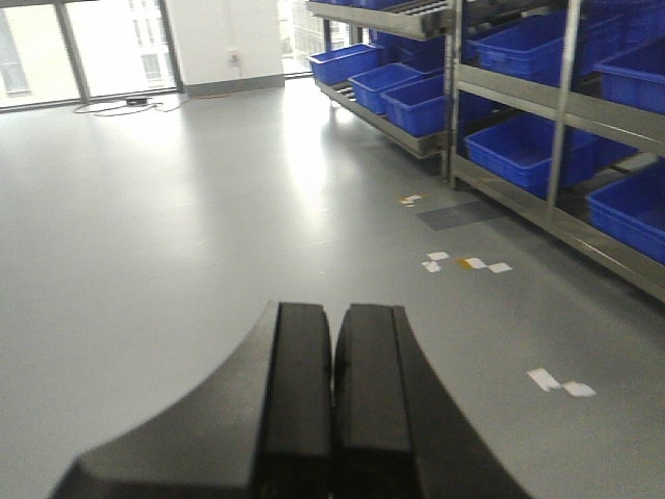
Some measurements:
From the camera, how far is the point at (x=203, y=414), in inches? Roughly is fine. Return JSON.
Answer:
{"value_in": 3}
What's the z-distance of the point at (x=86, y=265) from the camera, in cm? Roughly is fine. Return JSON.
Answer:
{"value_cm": 199}
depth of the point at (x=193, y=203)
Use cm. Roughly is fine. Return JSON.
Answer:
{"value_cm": 244}
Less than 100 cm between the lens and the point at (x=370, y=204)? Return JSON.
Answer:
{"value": false}
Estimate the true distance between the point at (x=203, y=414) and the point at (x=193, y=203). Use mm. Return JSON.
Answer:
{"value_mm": 2437}
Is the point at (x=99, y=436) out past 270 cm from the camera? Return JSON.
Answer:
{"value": false}
